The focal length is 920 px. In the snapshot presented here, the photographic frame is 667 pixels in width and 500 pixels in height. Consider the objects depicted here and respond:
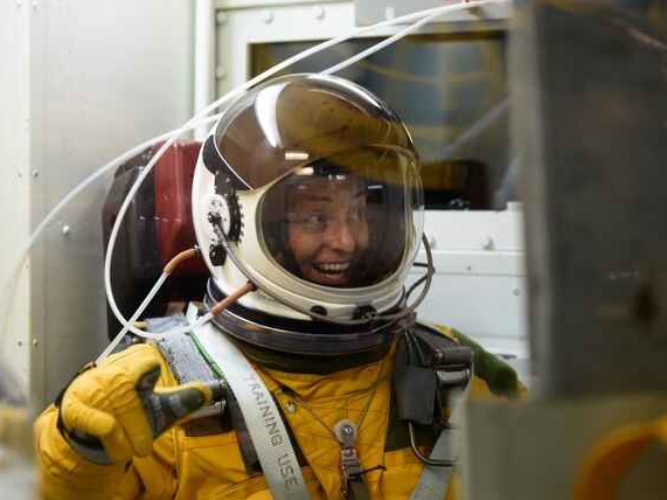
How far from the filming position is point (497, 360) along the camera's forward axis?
7.26ft

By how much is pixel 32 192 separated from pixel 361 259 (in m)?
0.79

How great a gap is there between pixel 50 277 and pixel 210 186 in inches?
19.7

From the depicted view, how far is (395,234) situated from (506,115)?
2.72 ft

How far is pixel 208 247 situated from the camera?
79.7 inches

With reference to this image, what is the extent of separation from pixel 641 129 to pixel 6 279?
1.72 meters

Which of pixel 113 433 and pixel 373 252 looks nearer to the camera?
pixel 113 433

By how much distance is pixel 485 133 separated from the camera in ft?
8.90

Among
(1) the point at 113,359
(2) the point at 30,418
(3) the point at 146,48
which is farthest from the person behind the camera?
(3) the point at 146,48

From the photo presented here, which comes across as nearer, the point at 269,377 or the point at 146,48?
the point at 269,377

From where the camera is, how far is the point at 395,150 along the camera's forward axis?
6.76ft

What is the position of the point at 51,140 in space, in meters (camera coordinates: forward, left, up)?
(2.20, 0.68, 0.27)

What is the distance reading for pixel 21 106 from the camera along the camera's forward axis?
2.12 meters

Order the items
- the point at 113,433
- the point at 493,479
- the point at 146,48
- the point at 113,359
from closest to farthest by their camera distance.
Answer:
the point at 493,479, the point at 113,433, the point at 113,359, the point at 146,48

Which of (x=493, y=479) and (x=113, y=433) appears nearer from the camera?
(x=493, y=479)

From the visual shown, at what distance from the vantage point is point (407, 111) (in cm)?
277

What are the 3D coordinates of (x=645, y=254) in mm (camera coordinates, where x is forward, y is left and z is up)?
(728, -241, -3)

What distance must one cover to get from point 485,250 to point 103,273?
1.06m

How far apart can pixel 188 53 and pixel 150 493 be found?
145cm

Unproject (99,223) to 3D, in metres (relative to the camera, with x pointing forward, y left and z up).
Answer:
(2.38, 0.61, 0.07)

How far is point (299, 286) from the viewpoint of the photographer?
1922mm

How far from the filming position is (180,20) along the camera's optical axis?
2.71m

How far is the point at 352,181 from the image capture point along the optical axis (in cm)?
204
